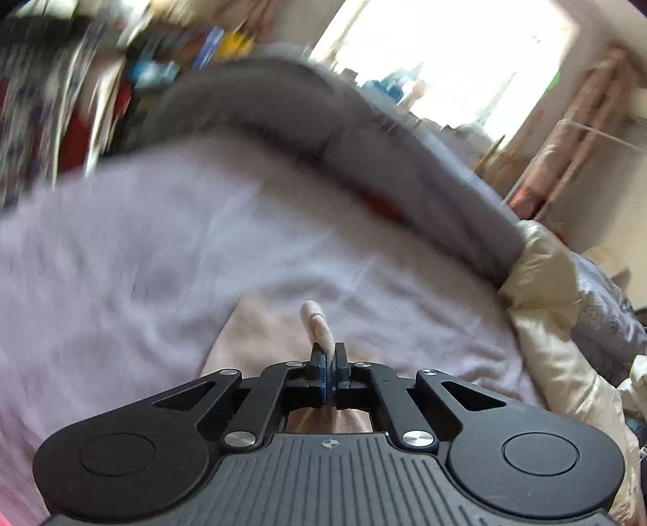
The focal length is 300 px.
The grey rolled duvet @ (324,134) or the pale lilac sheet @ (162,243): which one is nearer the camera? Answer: the pale lilac sheet
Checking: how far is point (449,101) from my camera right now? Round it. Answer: 206 cm
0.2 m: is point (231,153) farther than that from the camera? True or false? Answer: true
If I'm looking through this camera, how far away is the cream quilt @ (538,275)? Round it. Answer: 53 cm
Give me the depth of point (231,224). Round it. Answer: 25 cm
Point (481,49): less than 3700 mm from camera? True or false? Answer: true
